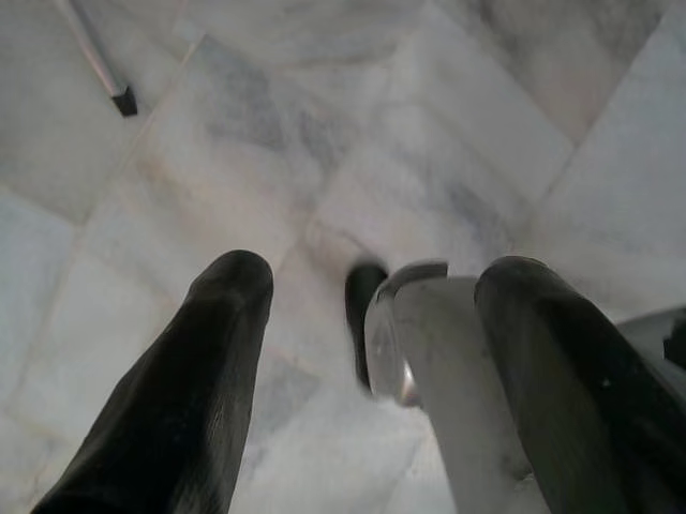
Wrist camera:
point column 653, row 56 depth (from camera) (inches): 25
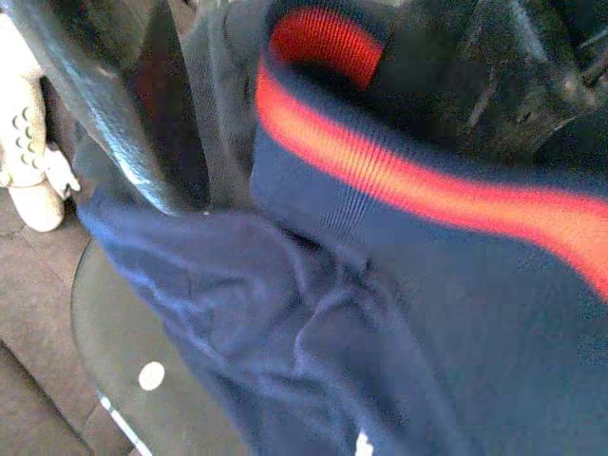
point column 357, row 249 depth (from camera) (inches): 4
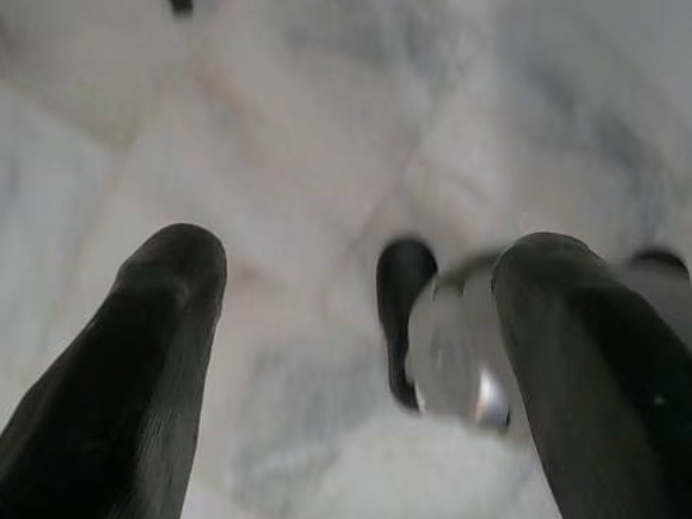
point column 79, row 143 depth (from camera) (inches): 24
